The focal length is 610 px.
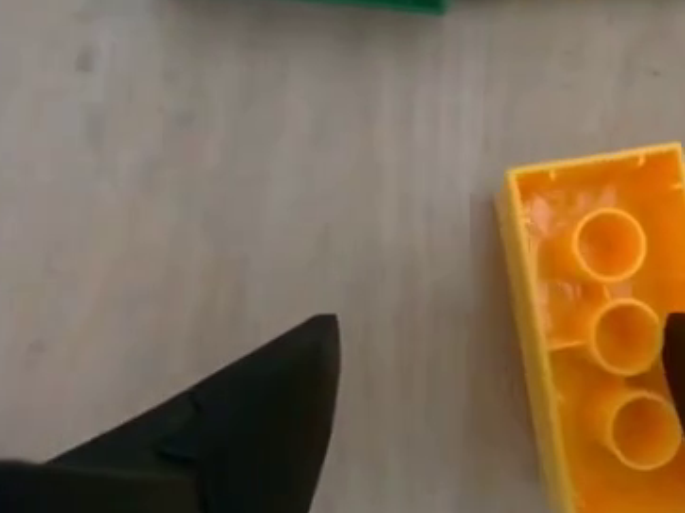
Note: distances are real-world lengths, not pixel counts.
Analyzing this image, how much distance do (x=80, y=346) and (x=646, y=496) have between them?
0.363 feet

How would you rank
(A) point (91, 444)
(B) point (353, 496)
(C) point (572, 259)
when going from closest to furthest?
(A) point (91, 444) < (C) point (572, 259) < (B) point (353, 496)

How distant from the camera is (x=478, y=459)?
0.391 feet

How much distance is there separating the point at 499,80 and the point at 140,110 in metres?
0.07

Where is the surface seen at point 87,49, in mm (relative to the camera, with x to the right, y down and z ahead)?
(-52, -43, 135)

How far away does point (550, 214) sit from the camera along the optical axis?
0.11 metres

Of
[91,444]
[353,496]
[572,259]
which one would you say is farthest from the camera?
[353,496]

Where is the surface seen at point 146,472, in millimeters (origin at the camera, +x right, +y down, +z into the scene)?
(-17, 19, 58)

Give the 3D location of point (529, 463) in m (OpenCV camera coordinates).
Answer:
(0.037, 0.041, 0.118)

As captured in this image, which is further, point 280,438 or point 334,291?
point 334,291

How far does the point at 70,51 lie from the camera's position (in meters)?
0.14

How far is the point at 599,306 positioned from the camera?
102mm

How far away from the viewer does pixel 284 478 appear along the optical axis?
0.08 metres

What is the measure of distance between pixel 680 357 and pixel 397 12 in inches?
3.49

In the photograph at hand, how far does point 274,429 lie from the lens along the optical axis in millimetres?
77

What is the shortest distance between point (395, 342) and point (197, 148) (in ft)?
0.19

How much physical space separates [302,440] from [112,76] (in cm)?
8.9

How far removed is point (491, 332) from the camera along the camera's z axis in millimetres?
121

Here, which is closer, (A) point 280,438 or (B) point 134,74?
(A) point 280,438

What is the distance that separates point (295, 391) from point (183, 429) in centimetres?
1.9

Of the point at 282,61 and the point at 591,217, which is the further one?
the point at 282,61

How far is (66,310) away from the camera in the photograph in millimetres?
131

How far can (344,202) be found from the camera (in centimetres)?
12.6
